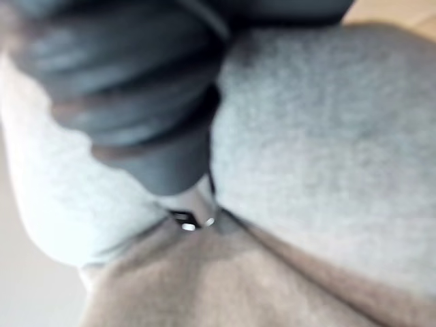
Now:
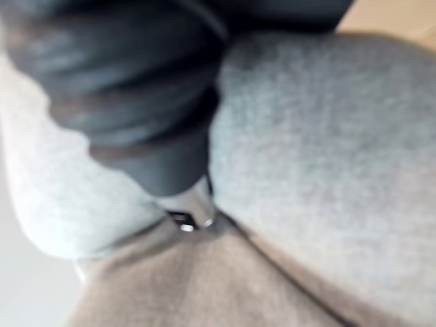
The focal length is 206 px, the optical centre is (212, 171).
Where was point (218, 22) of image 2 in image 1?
on the gripper
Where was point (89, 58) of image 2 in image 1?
on the gripper
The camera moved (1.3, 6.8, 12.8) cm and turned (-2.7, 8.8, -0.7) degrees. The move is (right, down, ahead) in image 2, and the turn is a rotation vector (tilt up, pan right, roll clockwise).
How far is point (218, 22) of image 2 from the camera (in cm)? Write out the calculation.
In image 1: it moves with the camera, so can't triangulate
Depth ≈ 4.8 cm
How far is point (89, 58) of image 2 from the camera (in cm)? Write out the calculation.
In image 1: it moves with the camera, so can't triangulate
Depth ≈ 4.1 cm
